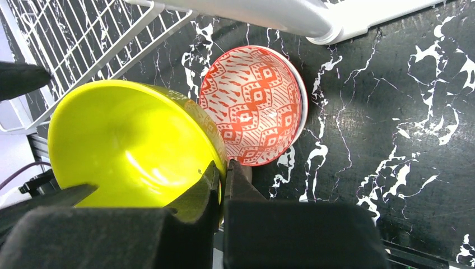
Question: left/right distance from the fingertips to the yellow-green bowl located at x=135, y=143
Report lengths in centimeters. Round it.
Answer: left 7 cm

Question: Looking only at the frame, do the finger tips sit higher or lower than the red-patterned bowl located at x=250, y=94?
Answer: lower

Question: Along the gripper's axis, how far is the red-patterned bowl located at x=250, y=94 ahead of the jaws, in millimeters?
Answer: 140 mm

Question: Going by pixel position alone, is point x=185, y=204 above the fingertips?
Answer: no

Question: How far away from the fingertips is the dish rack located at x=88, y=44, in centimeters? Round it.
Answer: 45 cm

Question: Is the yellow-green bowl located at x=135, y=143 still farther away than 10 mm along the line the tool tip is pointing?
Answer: yes

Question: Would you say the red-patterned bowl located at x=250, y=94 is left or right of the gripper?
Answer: right

